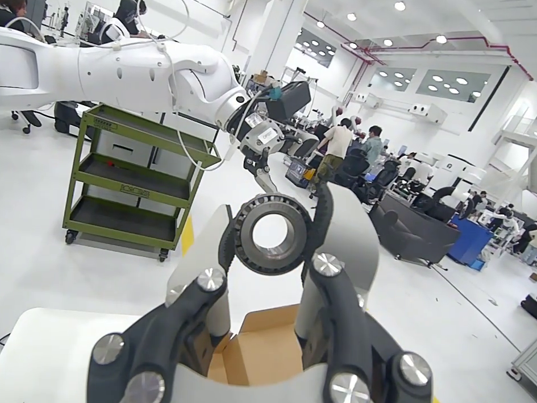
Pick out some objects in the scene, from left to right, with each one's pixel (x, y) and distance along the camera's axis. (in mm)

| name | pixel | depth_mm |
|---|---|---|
| green tool cart | [135, 180] | 1499 |
| office chair | [354, 165] | 3600 |
| office chair | [367, 192] | 3866 |
| black sofa | [407, 233] | 2990 |
| blue box | [474, 237] | 3591 |
| white humanoid robot | [511, 229] | 4807 |

